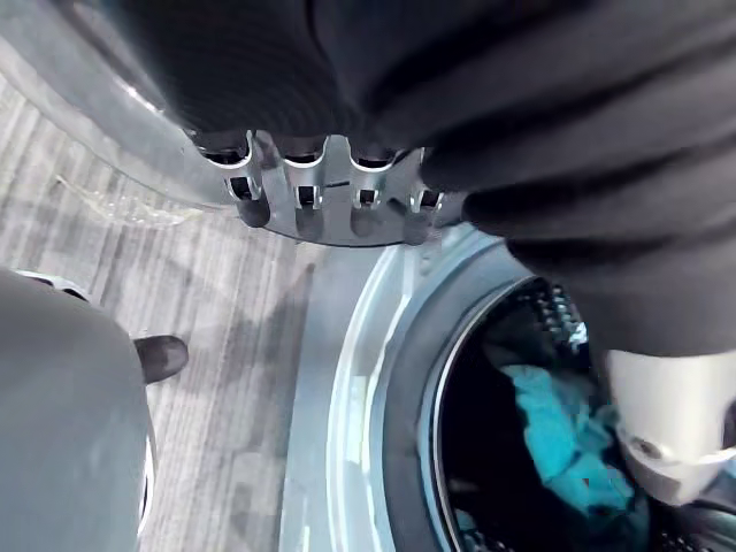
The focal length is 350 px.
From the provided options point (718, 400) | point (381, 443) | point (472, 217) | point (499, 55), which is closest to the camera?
point (499, 55)

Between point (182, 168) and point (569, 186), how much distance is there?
28.9 cm

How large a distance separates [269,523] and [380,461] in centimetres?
35.8

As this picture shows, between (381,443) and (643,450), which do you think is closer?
(643,450)

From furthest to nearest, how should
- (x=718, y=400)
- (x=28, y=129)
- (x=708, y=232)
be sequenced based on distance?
(x=28, y=129)
(x=718, y=400)
(x=708, y=232)

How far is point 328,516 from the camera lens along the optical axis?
330 mm

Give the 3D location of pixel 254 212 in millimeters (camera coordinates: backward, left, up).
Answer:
(-200, 69, 44)

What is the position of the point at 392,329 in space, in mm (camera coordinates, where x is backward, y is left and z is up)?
(-340, -16, -40)

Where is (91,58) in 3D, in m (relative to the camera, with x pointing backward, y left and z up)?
(-0.163, 0.133, 0.108)

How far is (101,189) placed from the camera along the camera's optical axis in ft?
1.756

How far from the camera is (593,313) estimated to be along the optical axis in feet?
0.352

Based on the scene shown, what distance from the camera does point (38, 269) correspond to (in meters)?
0.487

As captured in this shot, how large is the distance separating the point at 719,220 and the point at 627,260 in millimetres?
18

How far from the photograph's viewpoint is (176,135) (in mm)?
261

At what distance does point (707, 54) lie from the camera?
4.7 centimetres

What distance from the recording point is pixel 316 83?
0.231 ft

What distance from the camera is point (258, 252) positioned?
615mm

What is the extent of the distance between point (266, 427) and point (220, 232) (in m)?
0.334

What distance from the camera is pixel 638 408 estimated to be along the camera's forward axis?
0.477 feet

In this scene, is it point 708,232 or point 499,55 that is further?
point 708,232

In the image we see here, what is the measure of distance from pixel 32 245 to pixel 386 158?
0.610 metres

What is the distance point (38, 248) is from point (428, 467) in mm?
592

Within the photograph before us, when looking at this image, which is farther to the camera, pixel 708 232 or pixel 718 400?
pixel 718 400
